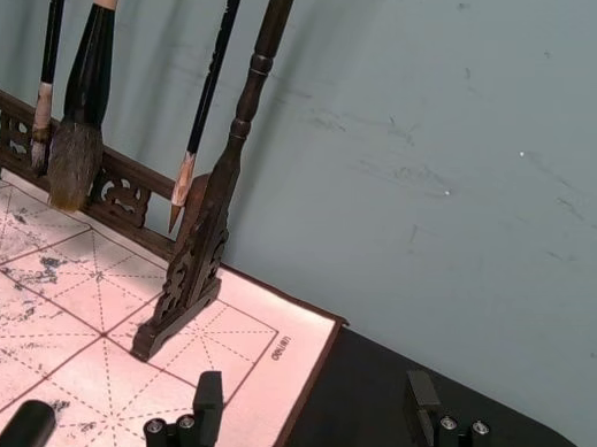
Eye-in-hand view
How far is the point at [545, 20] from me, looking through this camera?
Roughly 32.1 cm.
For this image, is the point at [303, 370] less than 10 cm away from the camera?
No.
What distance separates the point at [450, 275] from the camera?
38.9 cm from the camera.
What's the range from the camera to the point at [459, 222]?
Around 37.5 cm.
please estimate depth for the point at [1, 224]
Roughly 37.1 cm.
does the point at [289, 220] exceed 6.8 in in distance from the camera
Yes.
